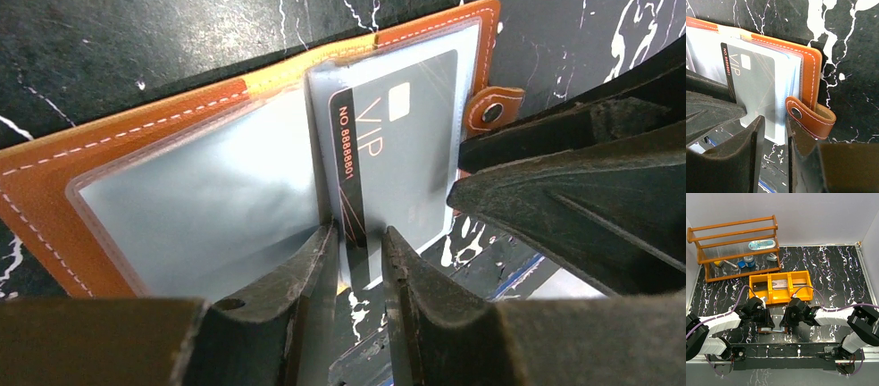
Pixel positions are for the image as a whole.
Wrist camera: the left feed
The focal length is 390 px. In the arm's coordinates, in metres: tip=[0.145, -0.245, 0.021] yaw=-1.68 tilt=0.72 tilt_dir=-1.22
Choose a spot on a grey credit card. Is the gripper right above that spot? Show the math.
Grey credit card: pixel (404, 144)
Going straight down, the gripper lands at: (357, 229)
Error right in the picture ≈ 0.017 m
Error up in the picture ≈ 0.033 m
Picture right, in the arm's axes = (cos(yaw), sin(yaw)) = (cos(-1.68), sin(-1.68)) = (-0.109, -0.994)
Picture up, in the arm's axes = (-sin(yaw), cos(yaw)) = (0.994, -0.109)
Move = error right * picture right + error up * picture up = 0.017 * (-0.109, -0.994) + 0.033 * (0.994, -0.109) = (0.031, -0.020) m
Target = tip + move = (0.145, -0.245) + (0.031, -0.020) = (0.176, -0.265) m
Distance to move = sqrt(0.031^2 + (-0.020)^2) = 0.037 m
Lined up (within 0.02 m)? 0.037 >= 0.02, so no
